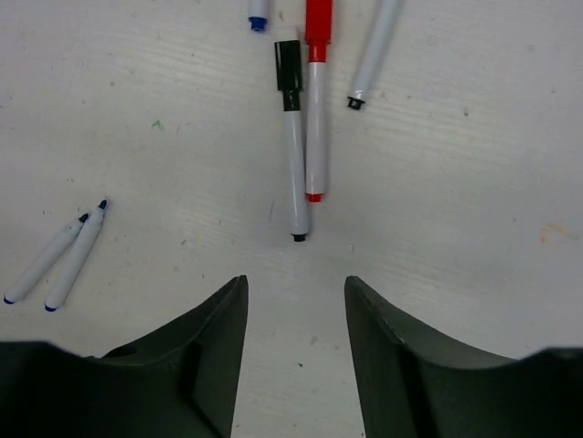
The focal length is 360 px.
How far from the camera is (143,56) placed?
0.632 ft

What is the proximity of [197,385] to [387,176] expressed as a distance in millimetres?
152

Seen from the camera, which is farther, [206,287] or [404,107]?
[206,287]

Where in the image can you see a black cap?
(288, 64)

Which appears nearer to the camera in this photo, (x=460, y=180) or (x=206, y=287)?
(x=460, y=180)

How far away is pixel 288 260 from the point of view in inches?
8.43

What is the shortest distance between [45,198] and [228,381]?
18.8cm

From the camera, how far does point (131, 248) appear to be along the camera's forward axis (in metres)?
0.222

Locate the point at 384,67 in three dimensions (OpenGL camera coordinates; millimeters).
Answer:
(44, 80, -182)

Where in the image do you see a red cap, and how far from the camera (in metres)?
[319,20], 0.170 metres

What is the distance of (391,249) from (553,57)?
0.409ft

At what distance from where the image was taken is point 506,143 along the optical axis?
0.186 meters

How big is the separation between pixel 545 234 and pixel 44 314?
0.318 metres

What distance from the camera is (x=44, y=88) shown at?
202 mm

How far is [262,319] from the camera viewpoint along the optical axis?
0.226 m

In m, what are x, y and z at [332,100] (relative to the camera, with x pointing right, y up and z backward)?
(0.018, 0.065, -0.189)

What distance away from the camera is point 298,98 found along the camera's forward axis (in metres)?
0.184

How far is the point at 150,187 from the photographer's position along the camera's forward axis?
21.1 centimetres

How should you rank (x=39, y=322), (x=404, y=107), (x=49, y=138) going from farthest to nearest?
(x=39, y=322)
(x=49, y=138)
(x=404, y=107)
